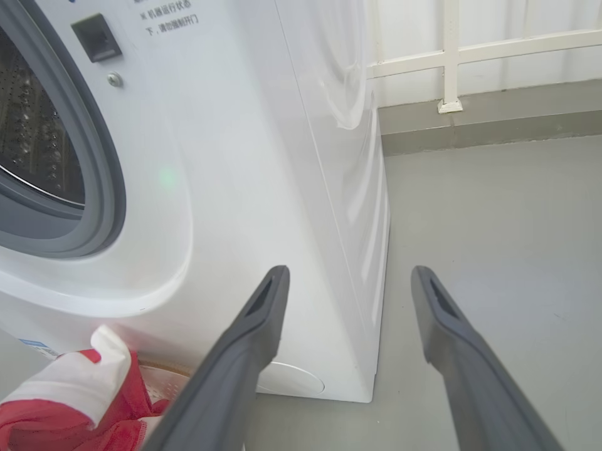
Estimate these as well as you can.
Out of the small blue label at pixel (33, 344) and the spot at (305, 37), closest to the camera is the spot at (305, 37).
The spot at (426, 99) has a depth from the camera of 0.826 m.
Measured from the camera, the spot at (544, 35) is 0.656 m away.
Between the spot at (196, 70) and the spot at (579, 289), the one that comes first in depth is the spot at (196, 70).
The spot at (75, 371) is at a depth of 0.331 m.
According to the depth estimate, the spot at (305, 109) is 0.198 m from the camera.
